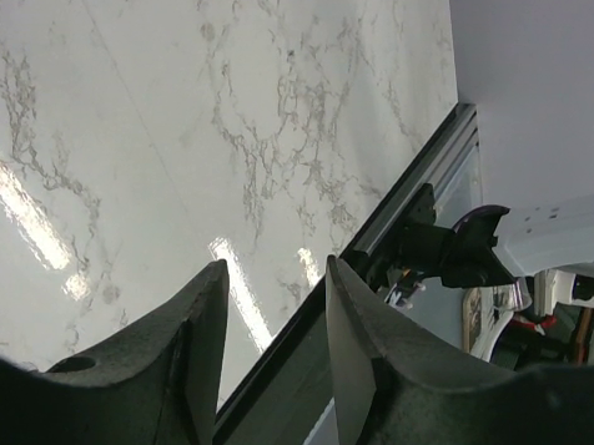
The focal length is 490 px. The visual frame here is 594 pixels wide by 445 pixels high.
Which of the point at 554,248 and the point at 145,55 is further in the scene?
the point at 554,248

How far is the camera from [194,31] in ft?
1.095

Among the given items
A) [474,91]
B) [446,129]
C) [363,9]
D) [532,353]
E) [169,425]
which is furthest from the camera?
[532,353]

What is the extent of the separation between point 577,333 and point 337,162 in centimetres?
340.9

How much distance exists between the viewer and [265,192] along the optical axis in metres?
0.427

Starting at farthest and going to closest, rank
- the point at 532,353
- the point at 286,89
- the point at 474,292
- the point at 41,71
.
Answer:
1. the point at 532,353
2. the point at 474,292
3. the point at 286,89
4. the point at 41,71

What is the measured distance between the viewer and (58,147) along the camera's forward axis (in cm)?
27.3

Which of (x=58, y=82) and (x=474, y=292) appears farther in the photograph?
(x=474, y=292)

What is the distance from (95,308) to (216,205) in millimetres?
120

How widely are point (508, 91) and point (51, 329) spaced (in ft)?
2.400

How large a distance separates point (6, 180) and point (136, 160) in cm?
8.2

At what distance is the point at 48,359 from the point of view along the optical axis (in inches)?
11.49

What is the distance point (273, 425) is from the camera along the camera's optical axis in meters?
0.498

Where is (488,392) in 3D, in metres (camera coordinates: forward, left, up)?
(0.041, -0.016, -0.014)

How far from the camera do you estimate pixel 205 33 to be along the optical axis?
1.123 ft

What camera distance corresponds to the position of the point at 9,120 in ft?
0.818

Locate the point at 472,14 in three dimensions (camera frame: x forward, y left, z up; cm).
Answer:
(72.3, -26.1, 31.1)

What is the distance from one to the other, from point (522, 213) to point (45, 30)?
19.32 inches

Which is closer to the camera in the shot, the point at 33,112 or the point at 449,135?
the point at 33,112

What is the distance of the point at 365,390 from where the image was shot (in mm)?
79

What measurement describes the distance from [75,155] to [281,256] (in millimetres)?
226

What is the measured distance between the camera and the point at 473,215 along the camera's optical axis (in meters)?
0.605

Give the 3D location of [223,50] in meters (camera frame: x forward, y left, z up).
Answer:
(0.359, 0.055, 0.129)
